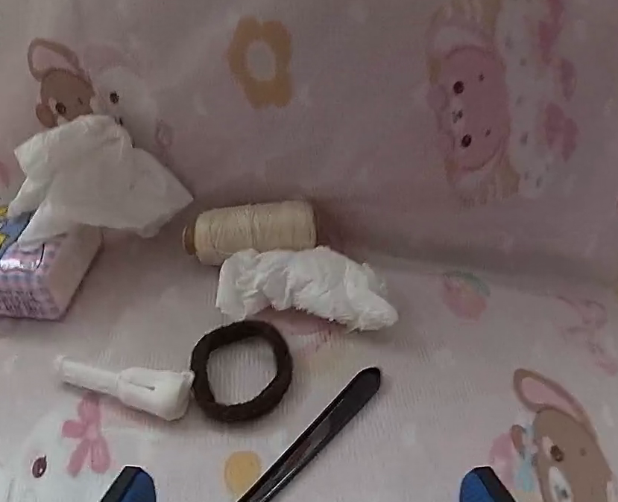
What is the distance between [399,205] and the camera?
0.186 metres

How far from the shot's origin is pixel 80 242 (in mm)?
174

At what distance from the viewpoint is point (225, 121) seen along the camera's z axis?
17.6 centimetres

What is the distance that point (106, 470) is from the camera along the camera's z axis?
0.391 ft

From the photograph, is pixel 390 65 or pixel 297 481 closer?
pixel 297 481

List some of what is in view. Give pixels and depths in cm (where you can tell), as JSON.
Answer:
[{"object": "thread spool", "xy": [253, 231]}, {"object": "crumpled white tissue", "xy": [302, 287], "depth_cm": 16.7}, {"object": "tissue pack", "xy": [11, 268], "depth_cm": 15.0}, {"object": "white plastic peg", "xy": [127, 385], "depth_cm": 13.6}, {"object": "brown hair tie", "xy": [240, 381]}]

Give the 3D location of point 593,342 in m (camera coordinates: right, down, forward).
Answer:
(0.125, 0.034, 0.171)

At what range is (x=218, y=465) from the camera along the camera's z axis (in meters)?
0.124

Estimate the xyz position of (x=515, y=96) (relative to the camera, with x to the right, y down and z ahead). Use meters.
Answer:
(0.075, -0.061, 0.152)

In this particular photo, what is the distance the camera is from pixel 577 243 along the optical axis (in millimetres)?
187

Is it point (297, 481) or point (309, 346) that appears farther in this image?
point (309, 346)

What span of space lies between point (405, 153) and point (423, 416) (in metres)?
0.098

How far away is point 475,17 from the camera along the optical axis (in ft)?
0.450

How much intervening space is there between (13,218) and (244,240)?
0.344 feet

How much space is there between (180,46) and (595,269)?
8.19 inches

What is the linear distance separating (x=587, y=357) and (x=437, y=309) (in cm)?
7.0

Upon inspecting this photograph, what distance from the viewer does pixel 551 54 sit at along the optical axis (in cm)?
14.2

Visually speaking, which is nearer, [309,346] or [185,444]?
[185,444]
